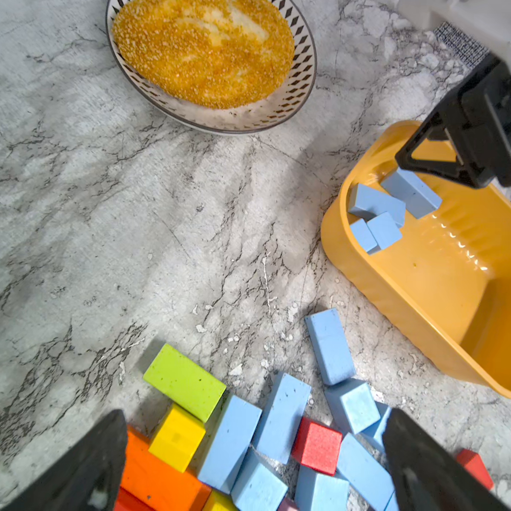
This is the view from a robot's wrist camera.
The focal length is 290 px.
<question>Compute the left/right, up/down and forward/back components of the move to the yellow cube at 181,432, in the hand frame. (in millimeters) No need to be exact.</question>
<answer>left: 49, down: 102, forward: 65</answer>
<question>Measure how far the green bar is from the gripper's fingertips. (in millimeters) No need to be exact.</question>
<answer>140</answer>
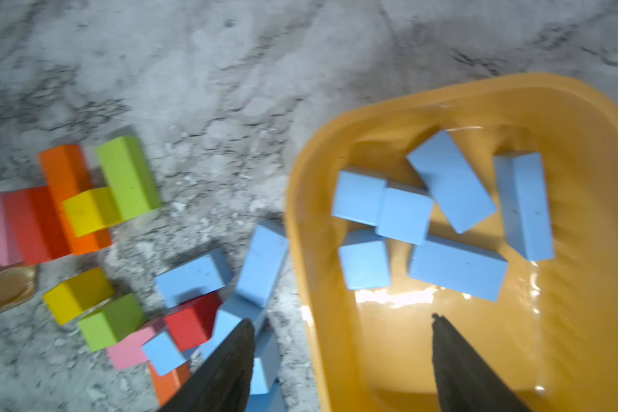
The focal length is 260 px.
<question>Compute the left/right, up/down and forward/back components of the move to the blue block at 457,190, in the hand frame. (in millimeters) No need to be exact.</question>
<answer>right: 72, up: 12, forward: 88</answer>
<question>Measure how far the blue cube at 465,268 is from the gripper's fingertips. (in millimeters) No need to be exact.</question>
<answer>112</answer>
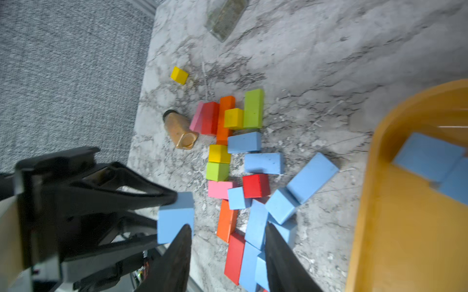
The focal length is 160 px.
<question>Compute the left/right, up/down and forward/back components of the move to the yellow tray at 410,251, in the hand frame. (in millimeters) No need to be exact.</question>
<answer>right: 167, down: 65, forward: 31</answer>
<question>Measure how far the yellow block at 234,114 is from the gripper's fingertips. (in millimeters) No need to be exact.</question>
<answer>210</answer>
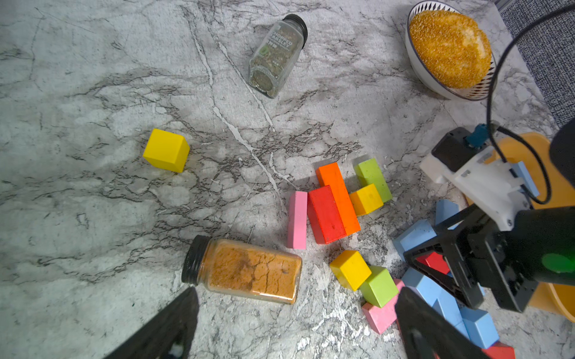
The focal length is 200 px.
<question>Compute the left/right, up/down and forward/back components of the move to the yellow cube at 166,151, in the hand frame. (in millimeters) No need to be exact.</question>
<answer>left: 125, up: 24, forward: 127</answer>
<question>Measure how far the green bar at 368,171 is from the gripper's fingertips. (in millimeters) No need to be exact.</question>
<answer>215</answer>
